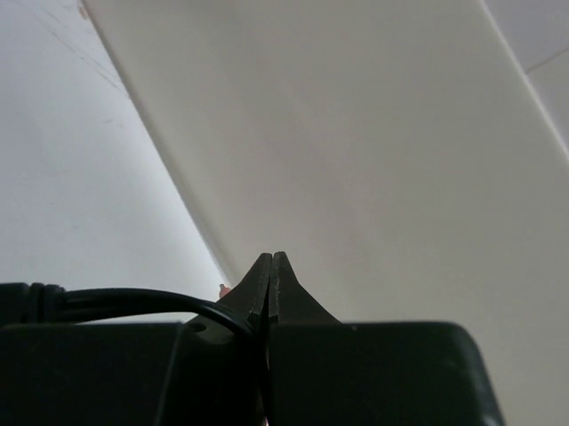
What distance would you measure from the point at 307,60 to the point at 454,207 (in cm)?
27.6

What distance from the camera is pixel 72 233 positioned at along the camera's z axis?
1.653 feet

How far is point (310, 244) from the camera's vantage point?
57.2 centimetres

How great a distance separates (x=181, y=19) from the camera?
568 millimetres

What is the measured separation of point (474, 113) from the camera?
1.316 feet

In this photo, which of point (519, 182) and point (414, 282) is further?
point (414, 282)

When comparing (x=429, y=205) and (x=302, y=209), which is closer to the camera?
(x=429, y=205)

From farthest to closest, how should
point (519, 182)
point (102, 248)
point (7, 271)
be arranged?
point (102, 248) → point (7, 271) → point (519, 182)

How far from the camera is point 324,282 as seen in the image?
57.9 cm

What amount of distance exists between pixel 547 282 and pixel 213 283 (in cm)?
50.4

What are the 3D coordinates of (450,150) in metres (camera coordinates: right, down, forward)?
(0.200, -0.080, 0.426)

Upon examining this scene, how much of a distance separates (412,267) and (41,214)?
0.52m

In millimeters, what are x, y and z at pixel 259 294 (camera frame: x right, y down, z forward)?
(-7, 22, 97)

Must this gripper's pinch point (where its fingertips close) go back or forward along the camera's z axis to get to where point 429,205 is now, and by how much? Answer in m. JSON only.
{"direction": "forward", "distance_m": 0.308}

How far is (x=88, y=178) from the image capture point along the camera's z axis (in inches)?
21.77

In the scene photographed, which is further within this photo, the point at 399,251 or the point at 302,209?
the point at 302,209

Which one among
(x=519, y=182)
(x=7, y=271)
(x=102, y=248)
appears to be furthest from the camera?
(x=102, y=248)

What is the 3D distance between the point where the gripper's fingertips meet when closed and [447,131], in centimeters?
35.8

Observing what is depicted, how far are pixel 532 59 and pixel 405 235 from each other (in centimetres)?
24.7

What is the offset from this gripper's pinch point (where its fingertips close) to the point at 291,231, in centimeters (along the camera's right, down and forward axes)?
(1.3, 0.7, 43.6)

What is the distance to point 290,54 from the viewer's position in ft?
1.61

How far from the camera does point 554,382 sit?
44.2 cm

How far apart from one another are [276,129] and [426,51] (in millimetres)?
229

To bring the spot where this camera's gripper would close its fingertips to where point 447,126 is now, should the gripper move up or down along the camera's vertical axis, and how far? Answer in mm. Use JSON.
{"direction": "up", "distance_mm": 126}

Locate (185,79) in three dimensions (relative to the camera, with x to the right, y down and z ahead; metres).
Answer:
(-0.174, -0.235, 0.604)

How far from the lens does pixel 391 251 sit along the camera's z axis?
50.2cm

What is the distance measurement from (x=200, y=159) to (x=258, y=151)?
0.13 meters
